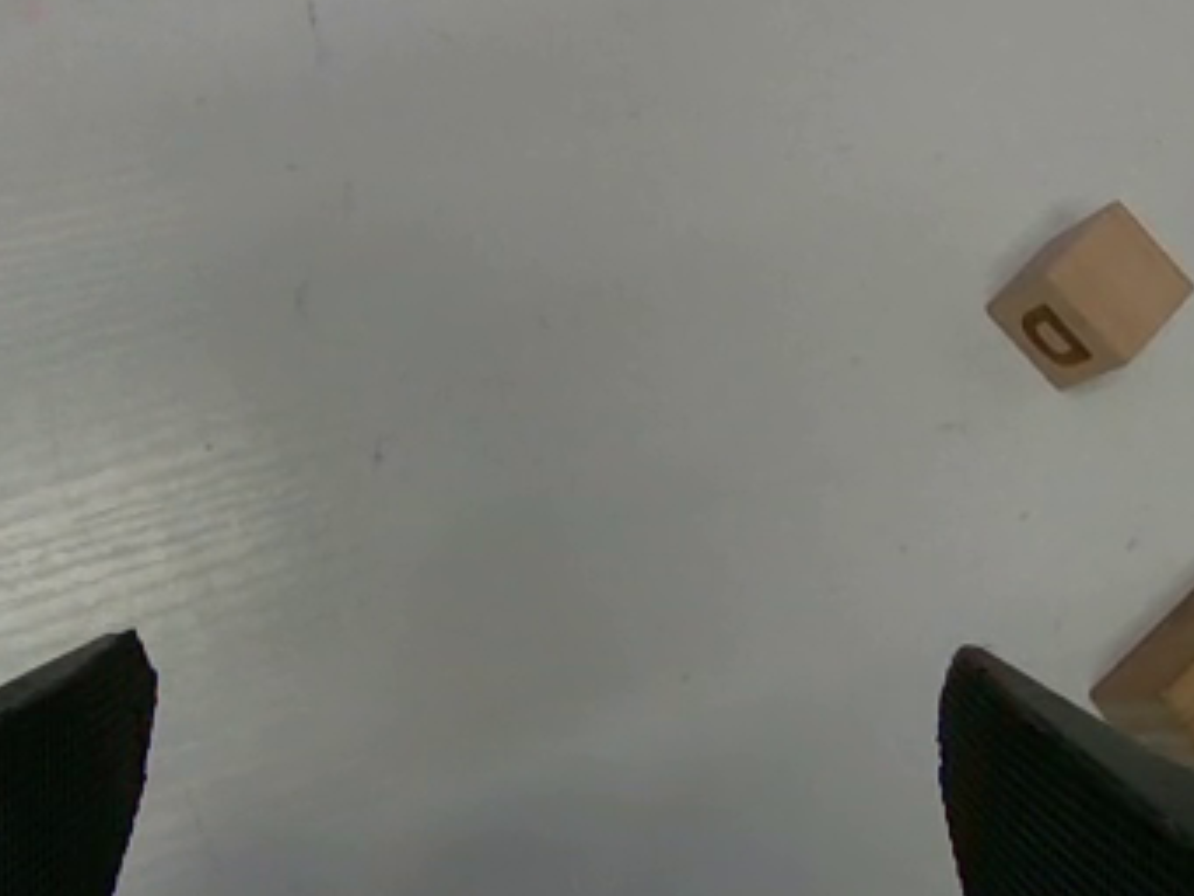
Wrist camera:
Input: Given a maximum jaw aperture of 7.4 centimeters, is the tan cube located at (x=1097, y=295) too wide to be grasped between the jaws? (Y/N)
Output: N
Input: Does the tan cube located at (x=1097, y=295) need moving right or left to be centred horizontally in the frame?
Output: left
